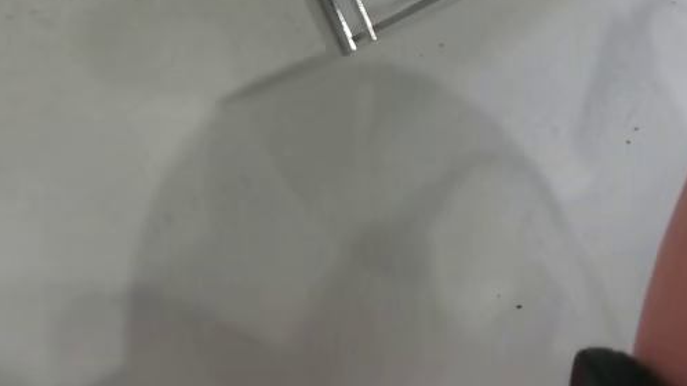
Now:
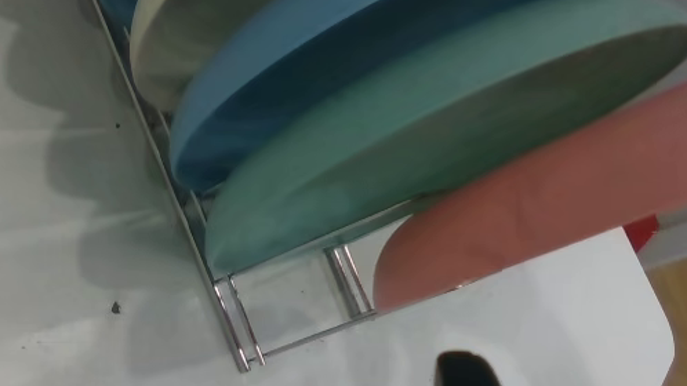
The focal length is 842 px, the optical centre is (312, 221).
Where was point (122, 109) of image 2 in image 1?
out of view
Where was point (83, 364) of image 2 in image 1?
[103, 48]
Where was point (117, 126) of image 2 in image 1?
out of view
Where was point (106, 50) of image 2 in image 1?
out of view
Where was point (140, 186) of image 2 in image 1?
out of view
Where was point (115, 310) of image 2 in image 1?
out of view
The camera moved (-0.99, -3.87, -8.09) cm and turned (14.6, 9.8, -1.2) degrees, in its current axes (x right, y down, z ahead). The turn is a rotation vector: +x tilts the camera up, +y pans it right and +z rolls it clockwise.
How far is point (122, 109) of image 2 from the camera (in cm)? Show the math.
Match in image 1: out of view, so can't triangulate
Estimated depth ≈ 32.3 cm
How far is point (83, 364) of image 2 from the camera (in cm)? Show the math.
Match in image 1: (103, 48)
Lens distortion: small
Corrected for the turn = (103, 48) rotated by (-14.6, -9.8, 1.2) degrees = (-51, 256)
Parallax in x = -51 - 83 = -134 px
Pixels from centre = -51 - 312 = -363 px
Depth = (focal length * move right - pixels from centre * move ahead) / parallax = (842 * (-0.99) - (-363) * (-8.09)) / (-134) = (-833.58 - 2936.67) / (-134) = -3770.25 / (-134) = 28.1 cm
